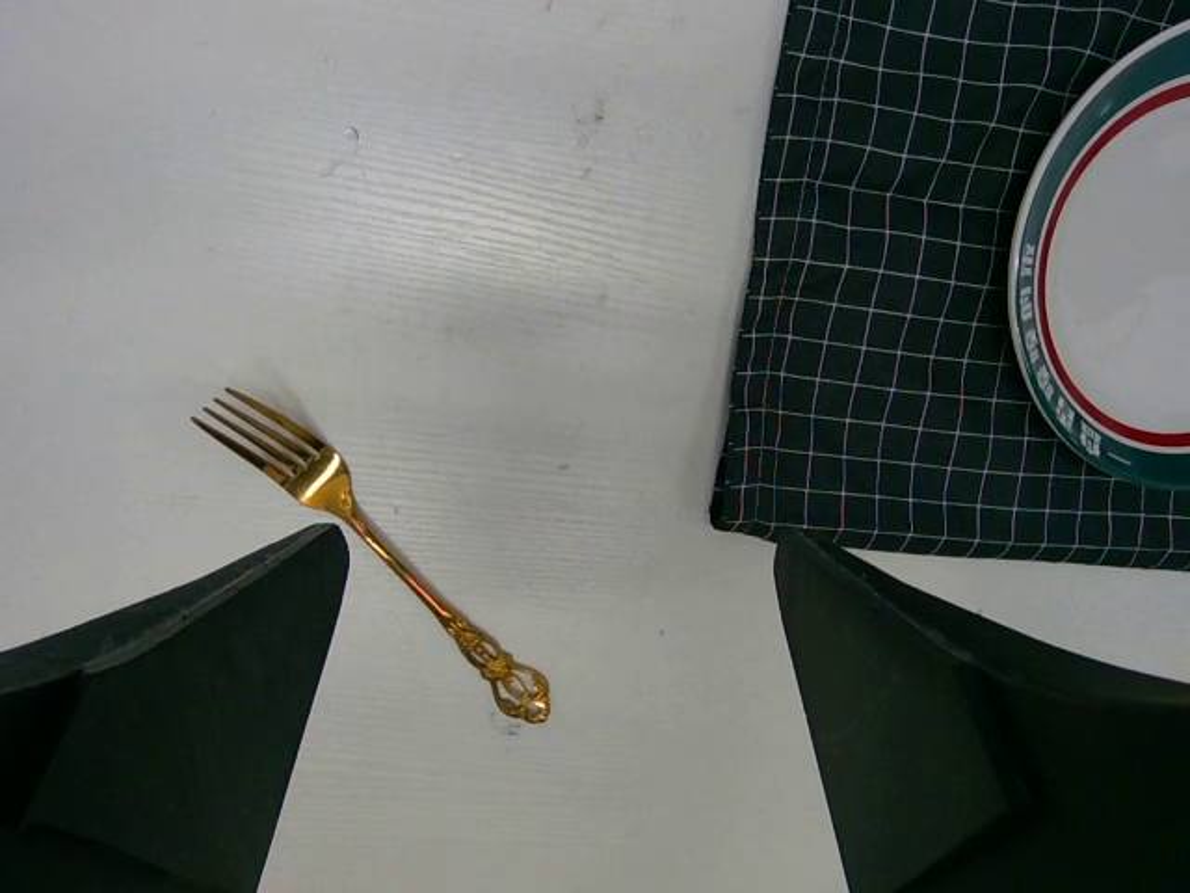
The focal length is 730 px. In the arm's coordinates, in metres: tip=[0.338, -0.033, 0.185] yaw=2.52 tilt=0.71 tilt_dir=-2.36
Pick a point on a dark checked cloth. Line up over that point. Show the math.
Dark checked cloth: at (885, 428)
Spot straight below the gripper: (520, 427)
Error right in the picture ≈ 0.162 m
Error up in the picture ≈ -0.003 m
Picture right, in the arm's axes = (cos(yaw), sin(yaw)) = (cos(2.52), sin(2.52)) = (-0.813, 0.582)
Picture up, in the arm's axes = (-sin(yaw), cos(yaw)) = (-0.582, -0.813)
Move = error right · picture right + error up · picture up = 0.162 · (-0.813, 0.582) + (-0.003) · (-0.582, -0.813) = (-0.130, 0.097) m
Target = tip + move = (0.338, -0.033) + (-0.130, 0.097) = (0.208, 0.064) m
Length of the move = √((-0.130)² + 0.097²) = 0.162 m
Lined up before moving (within 0.02 m)? 0.162 ≥ 0.02, so no
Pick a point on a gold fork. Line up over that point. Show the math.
Gold fork: at (274, 445)
Spot straight below the gripper: (520, 427)
Error right in the picture ≈ -0.103 m
Error up in the picture ≈ -0.006 m
Picture right, in the arm's axes = (cos(yaw), sin(yaw)) = (cos(2.52), sin(2.52)) = (-0.813, 0.582)
Picture up, in the arm's axes = (-sin(yaw), cos(yaw)) = (-0.582, -0.813)
Move = error right · picture right + error up · picture up = -0.103 · (-0.813, 0.582) + (-0.006) · (-0.582, -0.813) = (0.087, -0.055) m
Target = tip + move = (0.338, -0.033) + (0.087, -0.055) = (0.425, -0.088) m
Length of the move = √(0.087² + (-0.055)²) = 0.103 m
Lined up before moving (within 0.02 m)? 0.103 ≥ 0.02, so no
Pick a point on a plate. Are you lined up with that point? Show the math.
Plate: at (1101, 240)
Spot straight below the gripper: (520, 427)
Error right in the picture ≈ 0.251 m
Error up in the picture ≈ 0.079 m
Picture right, in the arm's axes = (cos(yaw), sin(yaw)) = (cos(2.52), sin(2.52)) = (-0.813, 0.582)
Picture up, in the arm's axes = (-sin(yaw), cos(yaw)) = (-0.582, -0.813)
Move = error right · picture right + error up · picture up = 0.251 · (-0.813, 0.582) + 0.079 · (-0.582, -0.813) = (-0.250, 0.082) m
Target = tip + move = (0.338, -0.033) + (-0.250, 0.082) = (0.088, 0.049) m
Length of the move = √((-0.250)² + 0.082²) = 0.263 m
Lined up (within 0.02 m)? 0.263 ≥ 0.02, so no
